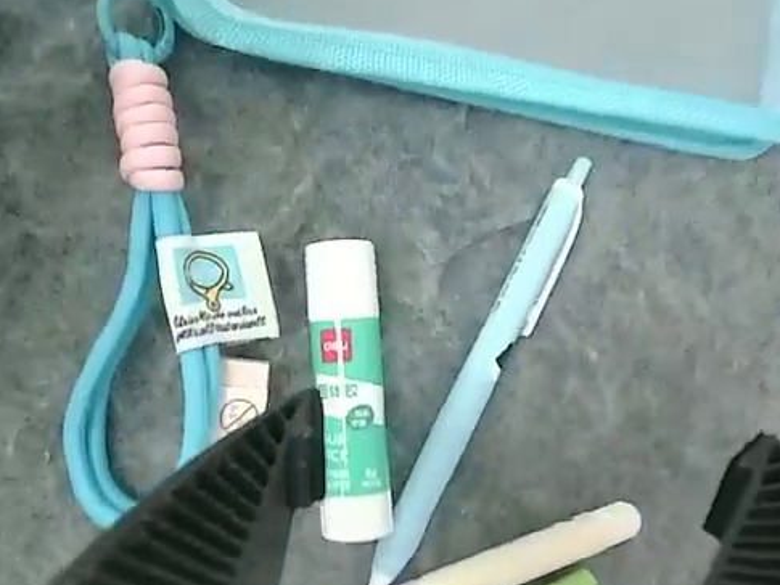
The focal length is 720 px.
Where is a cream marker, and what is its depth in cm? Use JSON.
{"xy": [509, 563], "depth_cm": 21.2}
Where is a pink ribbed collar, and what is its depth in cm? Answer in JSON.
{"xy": [148, 126], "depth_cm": 18.8}
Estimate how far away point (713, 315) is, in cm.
24.1
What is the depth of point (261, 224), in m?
0.208
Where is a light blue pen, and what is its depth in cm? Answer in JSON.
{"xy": [488, 370], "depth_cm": 21.4}
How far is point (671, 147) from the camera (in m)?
0.241
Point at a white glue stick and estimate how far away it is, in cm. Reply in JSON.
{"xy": [343, 384], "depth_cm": 19.4}
